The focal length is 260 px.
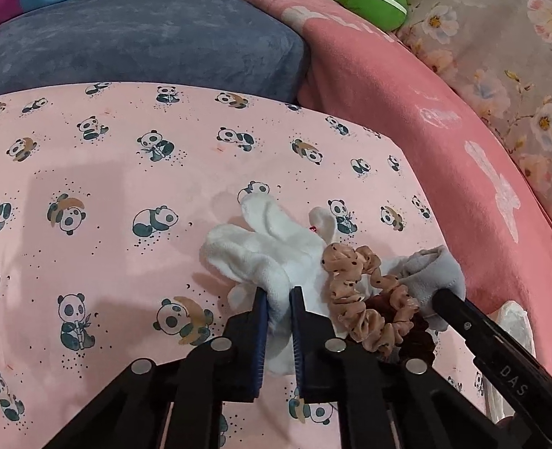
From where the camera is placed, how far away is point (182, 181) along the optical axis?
0.187m

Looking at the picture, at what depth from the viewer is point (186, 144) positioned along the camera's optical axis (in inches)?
8.08

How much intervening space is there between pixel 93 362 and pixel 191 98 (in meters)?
0.245

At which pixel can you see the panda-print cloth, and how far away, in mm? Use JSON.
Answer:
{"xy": [104, 186], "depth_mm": 161}

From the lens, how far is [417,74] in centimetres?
54.0

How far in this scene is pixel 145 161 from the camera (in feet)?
0.600

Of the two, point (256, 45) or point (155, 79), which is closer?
point (155, 79)

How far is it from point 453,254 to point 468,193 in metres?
0.115

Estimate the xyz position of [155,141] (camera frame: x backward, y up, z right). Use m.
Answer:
(-0.195, 0.070, -0.101)

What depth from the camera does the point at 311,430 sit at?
132 mm

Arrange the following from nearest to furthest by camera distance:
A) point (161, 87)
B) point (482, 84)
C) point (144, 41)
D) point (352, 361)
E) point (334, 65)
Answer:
1. point (352, 361)
2. point (161, 87)
3. point (144, 41)
4. point (334, 65)
5. point (482, 84)

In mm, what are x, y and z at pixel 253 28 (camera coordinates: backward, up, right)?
(-429, 401, -48)

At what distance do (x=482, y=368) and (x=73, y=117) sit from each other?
0.354m

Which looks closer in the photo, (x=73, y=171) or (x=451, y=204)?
(x=73, y=171)

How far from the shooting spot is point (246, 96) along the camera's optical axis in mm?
273

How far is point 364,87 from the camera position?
0.432m

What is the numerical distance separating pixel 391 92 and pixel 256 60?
0.880 feet

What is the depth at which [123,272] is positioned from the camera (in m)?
0.141

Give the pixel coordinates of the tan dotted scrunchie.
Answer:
(365, 294)

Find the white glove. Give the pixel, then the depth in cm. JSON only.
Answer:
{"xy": [258, 246], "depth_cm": 14.0}
